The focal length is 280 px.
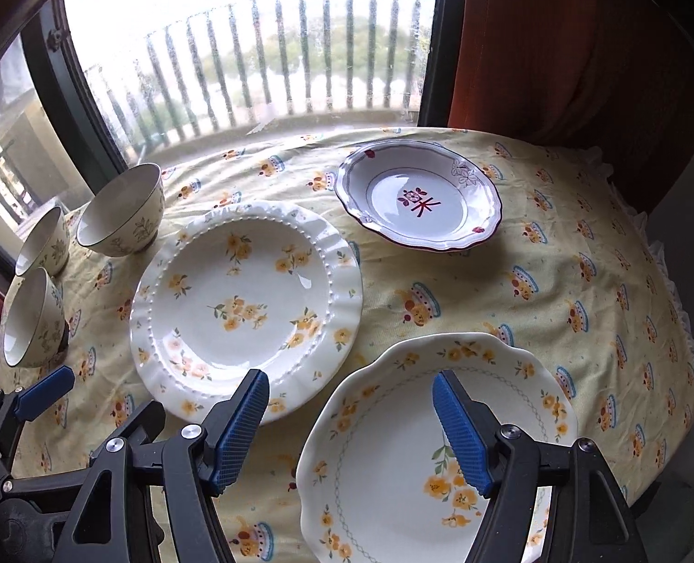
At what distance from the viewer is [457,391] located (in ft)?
0.30

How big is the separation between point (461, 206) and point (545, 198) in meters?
0.16

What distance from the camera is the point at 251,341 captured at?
8.56 inches

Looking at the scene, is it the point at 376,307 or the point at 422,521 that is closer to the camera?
the point at 422,521

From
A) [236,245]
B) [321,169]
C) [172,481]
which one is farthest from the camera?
[321,169]

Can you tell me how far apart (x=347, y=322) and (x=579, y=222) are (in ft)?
1.22

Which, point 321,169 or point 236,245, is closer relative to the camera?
point 236,245

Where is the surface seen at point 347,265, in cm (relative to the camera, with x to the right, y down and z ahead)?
(0.0, -1.2, 22.3)

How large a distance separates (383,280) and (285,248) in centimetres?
9.3

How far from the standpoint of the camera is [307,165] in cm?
34.2

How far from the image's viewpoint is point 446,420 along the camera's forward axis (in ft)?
0.30

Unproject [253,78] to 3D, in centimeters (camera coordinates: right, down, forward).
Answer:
(-18.9, -41.9, 44.8)

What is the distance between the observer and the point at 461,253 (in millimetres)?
271

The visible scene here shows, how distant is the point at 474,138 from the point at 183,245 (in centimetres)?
43.7

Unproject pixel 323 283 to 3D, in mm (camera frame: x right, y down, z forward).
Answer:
(-18, 1, 223)

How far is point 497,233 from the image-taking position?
286 mm

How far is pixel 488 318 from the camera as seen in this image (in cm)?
23.3

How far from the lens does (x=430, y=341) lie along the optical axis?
0.615ft

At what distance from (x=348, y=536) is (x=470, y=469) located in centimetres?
14.2

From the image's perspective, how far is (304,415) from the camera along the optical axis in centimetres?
19.2

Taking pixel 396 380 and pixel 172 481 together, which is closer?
pixel 172 481

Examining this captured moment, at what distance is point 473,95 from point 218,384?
534mm

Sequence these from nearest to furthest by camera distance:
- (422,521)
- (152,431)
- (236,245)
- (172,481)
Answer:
1. (172,481)
2. (152,431)
3. (422,521)
4. (236,245)
